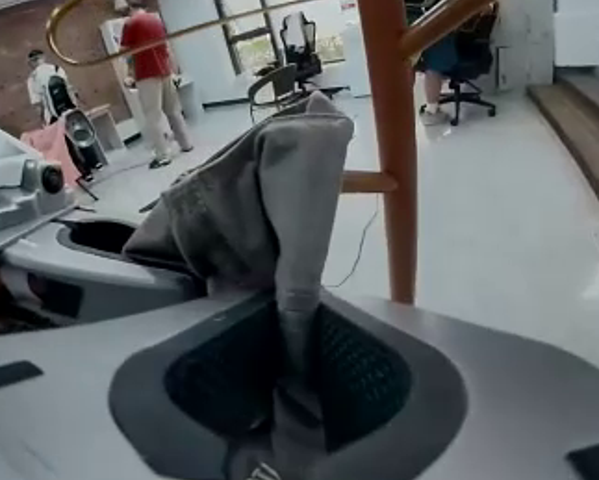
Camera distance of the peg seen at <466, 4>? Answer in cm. about 11.1cm
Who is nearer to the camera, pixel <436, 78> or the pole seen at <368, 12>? the pole seen at <368, 12>
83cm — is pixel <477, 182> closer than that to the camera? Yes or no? no
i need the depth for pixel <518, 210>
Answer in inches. about 46.4in
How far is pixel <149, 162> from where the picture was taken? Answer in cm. about 294.4cm
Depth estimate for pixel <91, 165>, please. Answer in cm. about 303.2cm
